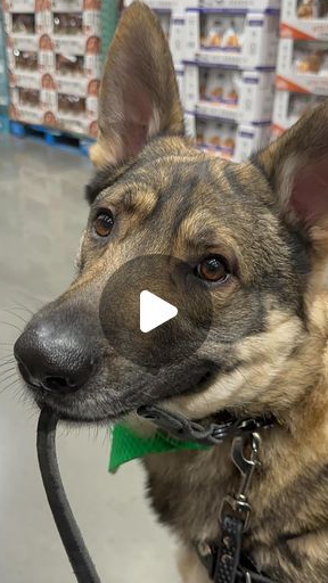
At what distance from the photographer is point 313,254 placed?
3.25ft

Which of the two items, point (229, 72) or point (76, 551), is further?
point (229, 72)

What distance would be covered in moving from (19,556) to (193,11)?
375cm

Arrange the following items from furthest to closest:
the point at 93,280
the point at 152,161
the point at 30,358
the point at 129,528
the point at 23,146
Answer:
1. the point at 23,146
2. the point at 129,528
3. the point at 152,161
4. the point at 93,280
5. the point at 30,358

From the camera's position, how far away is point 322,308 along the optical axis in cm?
104

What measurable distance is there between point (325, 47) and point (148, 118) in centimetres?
287

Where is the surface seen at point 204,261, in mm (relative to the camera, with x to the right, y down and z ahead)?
(64, -47, 902)

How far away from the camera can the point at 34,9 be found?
17.8 feet

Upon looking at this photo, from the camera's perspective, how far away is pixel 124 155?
4.02 ft

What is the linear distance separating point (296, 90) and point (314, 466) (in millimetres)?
3250

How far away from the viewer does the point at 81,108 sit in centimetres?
533

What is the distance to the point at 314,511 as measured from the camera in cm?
94

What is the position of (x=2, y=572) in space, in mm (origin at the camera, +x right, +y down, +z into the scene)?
(-427, 743, 1476)

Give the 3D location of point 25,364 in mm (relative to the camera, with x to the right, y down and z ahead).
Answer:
(-182, 96, 741)

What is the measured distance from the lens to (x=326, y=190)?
3.21 ft

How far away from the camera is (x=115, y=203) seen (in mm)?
987

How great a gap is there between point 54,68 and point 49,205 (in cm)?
207

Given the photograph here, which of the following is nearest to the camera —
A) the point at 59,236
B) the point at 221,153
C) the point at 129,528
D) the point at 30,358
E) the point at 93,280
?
the point at 30,358

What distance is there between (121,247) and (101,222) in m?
0.12

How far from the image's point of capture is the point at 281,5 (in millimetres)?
3665

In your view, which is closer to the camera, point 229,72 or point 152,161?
point 152,161

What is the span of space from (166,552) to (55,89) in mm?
4901

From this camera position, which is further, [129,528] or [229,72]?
[229,72]
